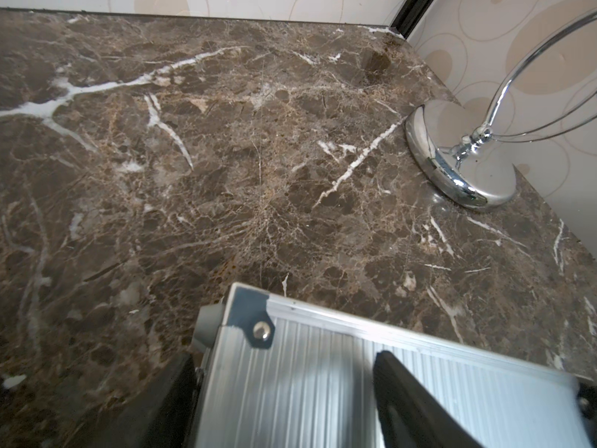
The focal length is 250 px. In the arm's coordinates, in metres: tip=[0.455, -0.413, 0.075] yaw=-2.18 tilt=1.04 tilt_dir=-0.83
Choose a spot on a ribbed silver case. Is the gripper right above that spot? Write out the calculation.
Ribbed silver case: pixel (290, 394)
Going straight down, the gripper lands at: (282, 365)
Error right in the image ≈ 0.001 m
Error up in the image ≈ -0.008 m
Image right, in the arm's axes = (cos(yaw), sin(yaw)) = (cos(-2.18), sin(-2.18)) = (-0.572, -0.820)
Image up, in the arm's axes = (-sin(yaw), cos(yaw)) = (0.820, -0.572)
Move = error right * image right + error up * image up = 0.001 * (-0.572, -0.820) + (-0.008) * (0.820, -0.572) = (-0.007, 0.004) m
Goal = tip + move = (0.455, -0.413) + (-0.007, 0.004) = (0.448, -0.409) m
Distance to move = sqrt((-0.007)^2 + 0.004^2) = 0.008 m
Lined up (within 0.02 m)? 0.008 < 0.02, so yes
